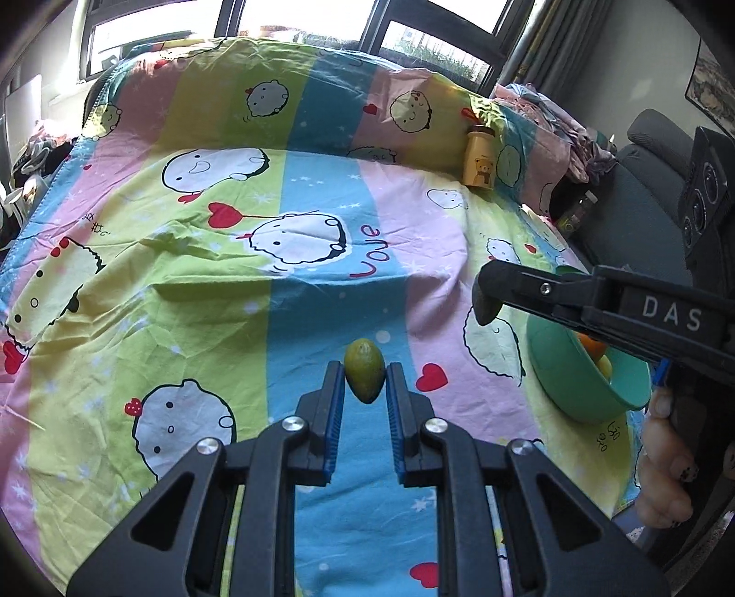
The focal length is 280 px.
<question>Camera distance of the small green oval fruit @ x=364, y=379? Tell me briefly.</question>
<answer>The camera is 0.114 m from the small green oval fruit @ x=364, y=379.</answer>
<question>What depth would a depth sensor at the camera report for point x=480, y=126? Tell me briefly.</question>
<answer>Maybe 0.459 m.</answer>
<question>Please compare the striped cartoon bedsheet @ x=230, y=298 and point x=229, y=256 and say which is nearer to the camera. Tell me briefly.</question>
<answer>It's the striped cartoon bedsheet @ x=230, y=298.</answer>
<question>what's the real distance the small green oval fruit @ x=364, y=379 to the striped cartoon bedsheet @ x=230, y=298
Tell me briefly.</question>
<answer>Roughly 0.131 m.</answer>
<question>Find the distance between the teal bowl @ x=578, y=399 and the camera. Tell me briefly.</question>
<answer>0.203 m.</answer>
